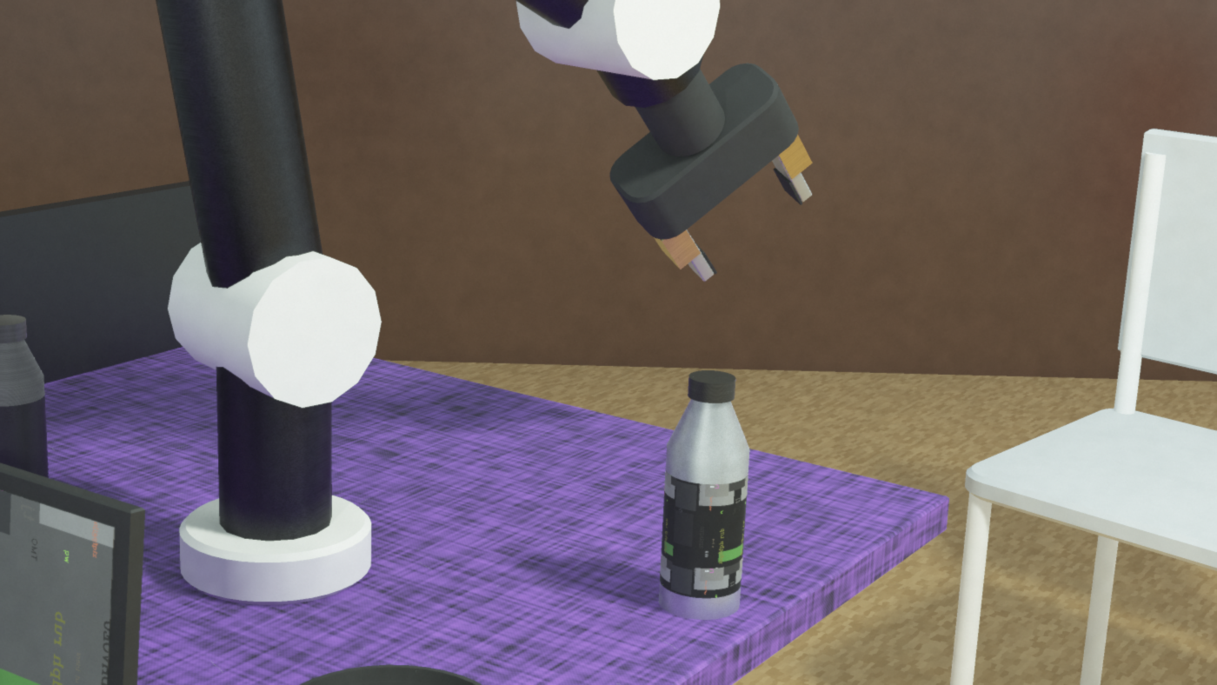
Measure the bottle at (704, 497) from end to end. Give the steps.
Physical size ≈ 16.2 cm
Edge pixels: (698, 619), (712, 370)
Size in the image = √((712 - 698)² + (619 - 370)²) = 249 px
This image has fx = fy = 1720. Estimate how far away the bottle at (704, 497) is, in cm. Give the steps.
Distance = focal length × physical size / size in the image = 1720 × 16.2 / 249 = 111.9 cm
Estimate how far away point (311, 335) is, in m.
1.076
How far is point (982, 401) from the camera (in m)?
4.001
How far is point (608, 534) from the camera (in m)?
1.247
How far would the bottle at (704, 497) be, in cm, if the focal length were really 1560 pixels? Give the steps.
Distance = focal length × physical size / size in the image = 1560 × 16.2 / 249 = 101.5 cm
